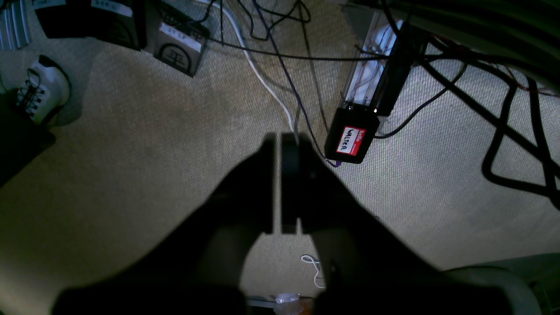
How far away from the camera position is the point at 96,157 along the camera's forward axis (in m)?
0.667

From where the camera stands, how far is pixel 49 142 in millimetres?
627

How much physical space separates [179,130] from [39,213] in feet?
2.275

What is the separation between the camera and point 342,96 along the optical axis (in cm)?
52.0

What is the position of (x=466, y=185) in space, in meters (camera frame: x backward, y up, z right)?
(-0.610, -0.065, 0.469)

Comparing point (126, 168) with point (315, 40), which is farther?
point (126, 168)

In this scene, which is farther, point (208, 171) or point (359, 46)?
point (208, 171)

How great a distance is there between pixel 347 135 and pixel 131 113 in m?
0.524

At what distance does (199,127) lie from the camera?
0.593 m

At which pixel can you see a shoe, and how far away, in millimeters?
(40, 90), 539 millimeters

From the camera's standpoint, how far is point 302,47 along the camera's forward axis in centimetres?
47.7

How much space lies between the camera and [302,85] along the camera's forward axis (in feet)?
1.716

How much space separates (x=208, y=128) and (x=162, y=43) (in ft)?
0.669

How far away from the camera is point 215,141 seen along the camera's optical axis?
0.610 m

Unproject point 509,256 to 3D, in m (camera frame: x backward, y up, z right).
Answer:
(-0.758, -0.312, 0.729)

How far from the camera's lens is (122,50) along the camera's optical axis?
0.500 meters

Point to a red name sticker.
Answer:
[352, 141]

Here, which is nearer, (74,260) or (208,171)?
(208,171)

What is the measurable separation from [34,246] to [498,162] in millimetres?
1579
